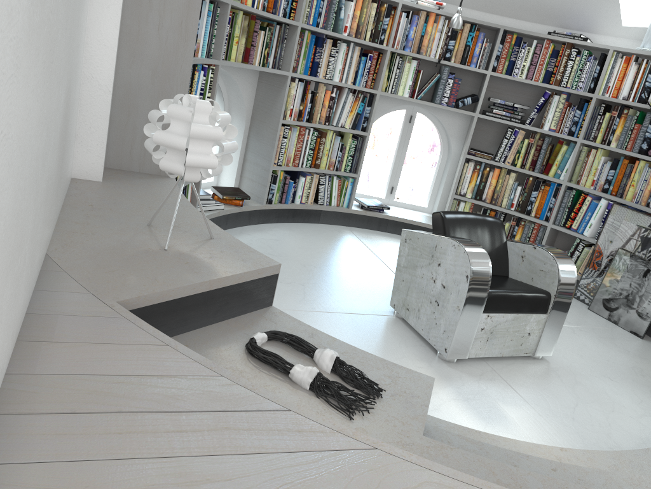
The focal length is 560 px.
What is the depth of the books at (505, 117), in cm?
523.8
